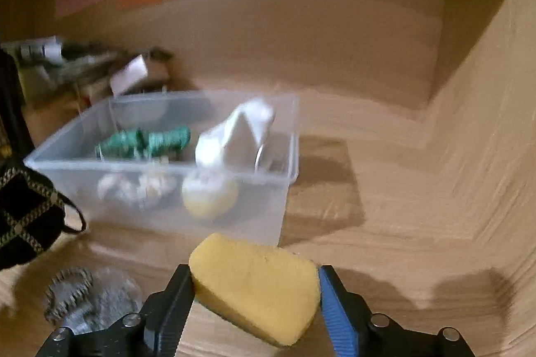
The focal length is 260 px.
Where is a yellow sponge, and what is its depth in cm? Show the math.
Location: (266, 290)
Edges: (189, 257), (315, 313)
Size in the image = sqrt((315 - 189)^2 + (313 - 257)^2) = 138 px
Actual size ≈ 6.4 cm
Distance from the camera = focal length * actual size / size in the image = 260 * 6.4 / 138 = 12.1 cm
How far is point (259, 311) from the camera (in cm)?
10.9
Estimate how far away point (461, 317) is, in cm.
13.8
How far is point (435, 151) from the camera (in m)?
0.299
